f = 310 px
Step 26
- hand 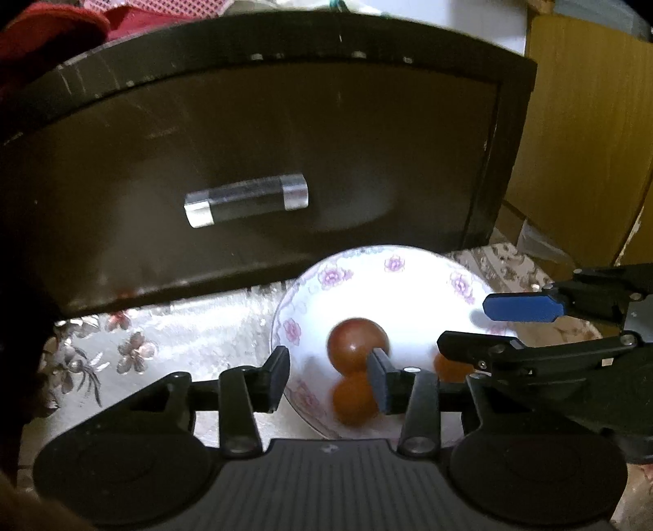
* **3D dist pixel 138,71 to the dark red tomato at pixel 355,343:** 8.8 in
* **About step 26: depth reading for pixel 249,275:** 10.6 in
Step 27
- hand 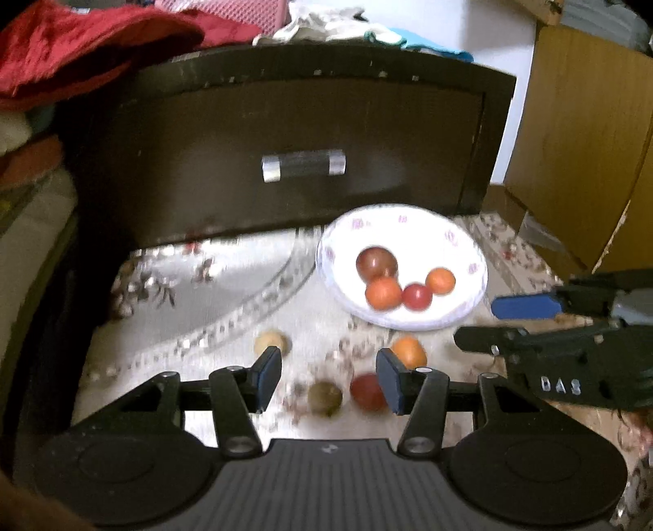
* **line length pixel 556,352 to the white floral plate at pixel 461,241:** 9.3 in
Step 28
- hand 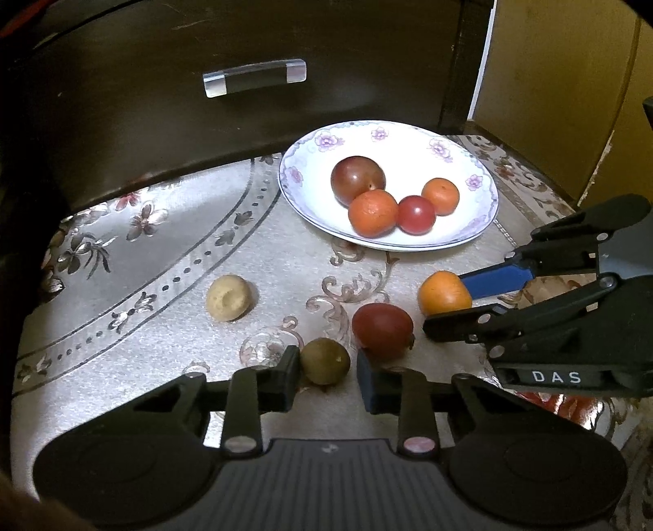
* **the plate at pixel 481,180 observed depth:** 9.0 in
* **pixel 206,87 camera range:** 7.7 in
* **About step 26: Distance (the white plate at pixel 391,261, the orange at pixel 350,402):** 5.3 in
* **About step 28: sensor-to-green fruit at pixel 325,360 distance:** 5.7 in
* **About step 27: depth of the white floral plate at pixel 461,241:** 12.8 in
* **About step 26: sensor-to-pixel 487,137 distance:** 9.2 in
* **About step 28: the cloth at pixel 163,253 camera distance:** 8.3 in
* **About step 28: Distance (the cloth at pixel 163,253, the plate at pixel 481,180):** 10.6 in
